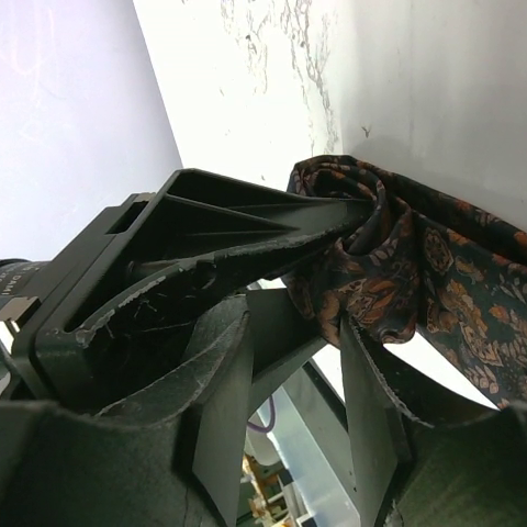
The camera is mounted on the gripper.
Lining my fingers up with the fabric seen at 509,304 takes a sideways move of 60 mm right.
